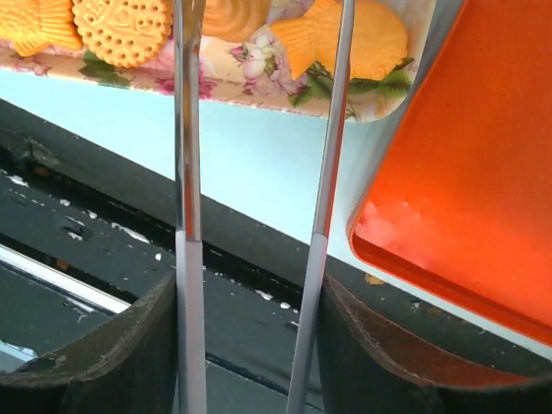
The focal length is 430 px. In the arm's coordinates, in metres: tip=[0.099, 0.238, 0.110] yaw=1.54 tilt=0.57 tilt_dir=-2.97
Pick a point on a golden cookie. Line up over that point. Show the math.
Golden cookie: pixel (123, 27)
Spot straight below the gripper: (273, 207)
Error right in the picture ≈ -0.073 m
Error up in the picture ≈ 0.094 m
Picture right, in the arm's axes = (cos(yaw), sin(yaw)) = (cos(1.54), sin(1.54)) = (0.031, 1.000)
Picture up, in the arm's axes = (-sin(yaw), cos(yaw)) = (-1.000, 0.031)
Move = error right × picture right + error up × picture up = -0.073 × (0.031, 1.000) + 0.094 × (-1.000, 0.031) = (-0.096, -0.070) m
Target = tip + move = (0.099, 0.238) + (-0.096, -0.070) = (0.003, 0.168) m
Distance to move = √((-0.096)² + (-0.070)²) = 0.119 m
Lined up to begin with (within 0.02 m)? 0.119 ≥ 0.02, so no
